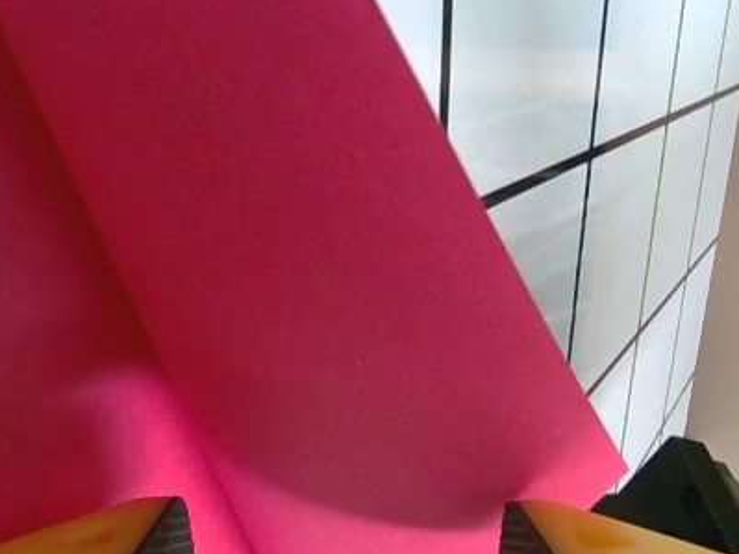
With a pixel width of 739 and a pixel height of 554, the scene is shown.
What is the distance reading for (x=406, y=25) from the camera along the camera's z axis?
13.4 cm

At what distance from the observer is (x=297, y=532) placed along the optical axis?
11.2 centimetres

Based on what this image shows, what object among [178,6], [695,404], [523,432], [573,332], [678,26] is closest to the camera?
[178,6]

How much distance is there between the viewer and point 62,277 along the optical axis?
0.082 m

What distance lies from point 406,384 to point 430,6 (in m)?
0.079

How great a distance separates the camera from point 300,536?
0.369ft

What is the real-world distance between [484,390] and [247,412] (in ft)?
0.103

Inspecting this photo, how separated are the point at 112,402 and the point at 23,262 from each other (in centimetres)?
2.3

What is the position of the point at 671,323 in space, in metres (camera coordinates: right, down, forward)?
(0.170, 0.026, 0.421)

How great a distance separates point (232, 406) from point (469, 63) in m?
0.096

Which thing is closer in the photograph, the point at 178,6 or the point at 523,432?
the point at 178,6

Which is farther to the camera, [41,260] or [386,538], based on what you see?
[386,538]

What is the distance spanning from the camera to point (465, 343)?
9.3 cm

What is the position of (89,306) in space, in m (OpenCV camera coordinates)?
(-0.033, 0.004, 0.086)

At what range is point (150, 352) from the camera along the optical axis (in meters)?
0.095

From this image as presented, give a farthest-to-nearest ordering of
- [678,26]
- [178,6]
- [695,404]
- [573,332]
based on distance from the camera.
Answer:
1. [695,404]
2. [678,26]
3. [573,332]
4. [178,6]

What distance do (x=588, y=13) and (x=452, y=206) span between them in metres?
0.152

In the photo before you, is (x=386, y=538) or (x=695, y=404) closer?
(x=386, y=538)

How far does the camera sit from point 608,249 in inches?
10.98

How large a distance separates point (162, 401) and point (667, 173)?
296mm

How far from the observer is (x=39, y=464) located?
85 mm

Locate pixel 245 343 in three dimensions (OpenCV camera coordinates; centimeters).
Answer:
(-1.6, 0.8, 9.2)

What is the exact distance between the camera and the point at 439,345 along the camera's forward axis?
9.3 centimetres
